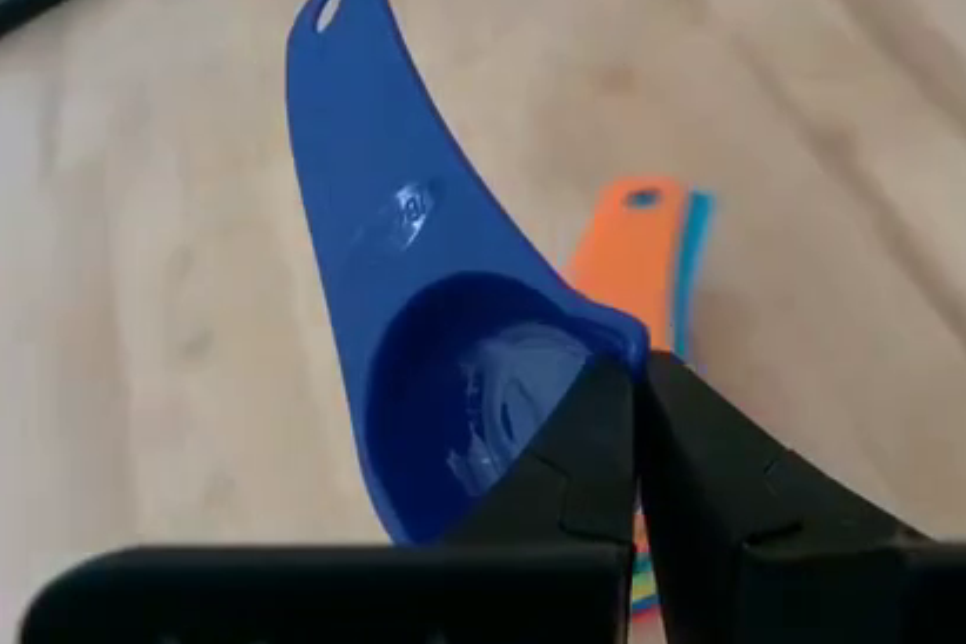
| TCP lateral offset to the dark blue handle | left by 27 mm |
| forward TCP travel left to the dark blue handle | 22 mm |
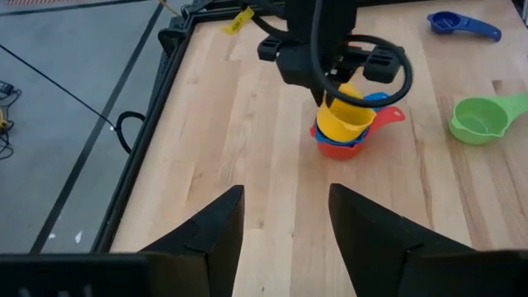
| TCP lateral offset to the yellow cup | right by 104 mm |
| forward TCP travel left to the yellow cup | 260 mm |
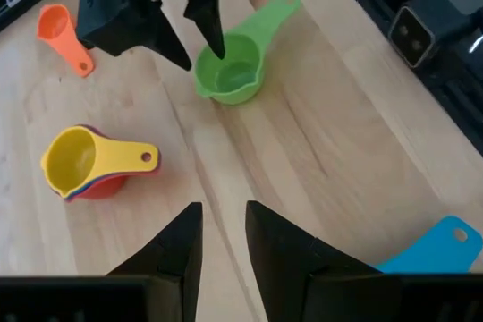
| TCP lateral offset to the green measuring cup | right by 20 mm |
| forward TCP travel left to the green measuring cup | 249 mm |
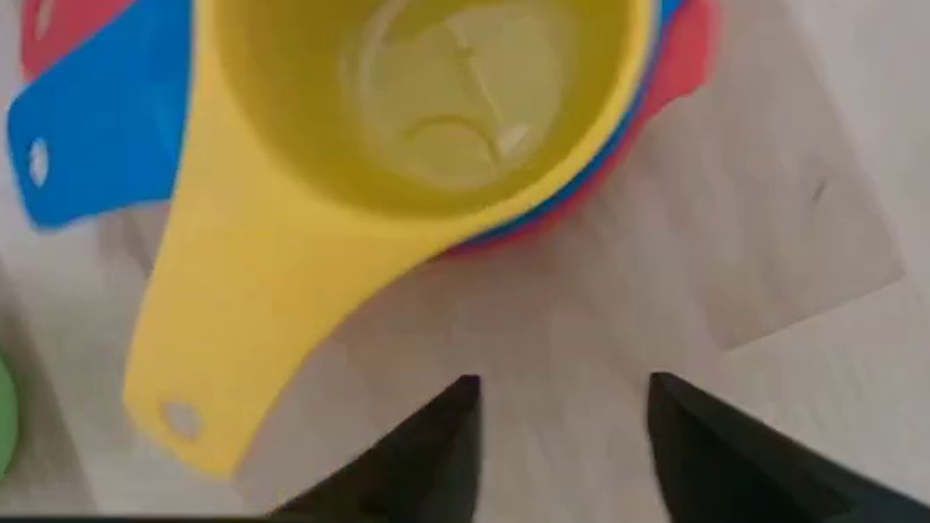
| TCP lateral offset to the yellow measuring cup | left by 28 mm |
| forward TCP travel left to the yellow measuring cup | 27 mm |
